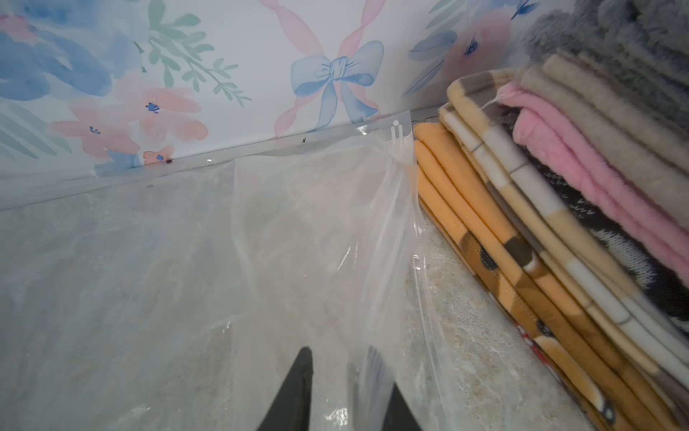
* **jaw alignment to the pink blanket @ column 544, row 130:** Right 0.201 m, then up 0.054 m
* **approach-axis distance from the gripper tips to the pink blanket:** 0.185 m
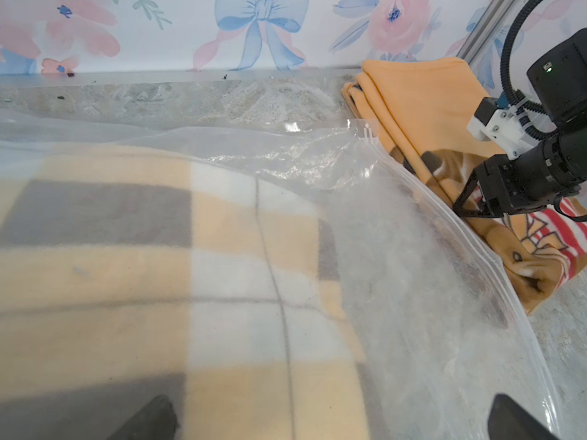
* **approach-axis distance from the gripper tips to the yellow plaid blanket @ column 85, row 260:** 0.087 m
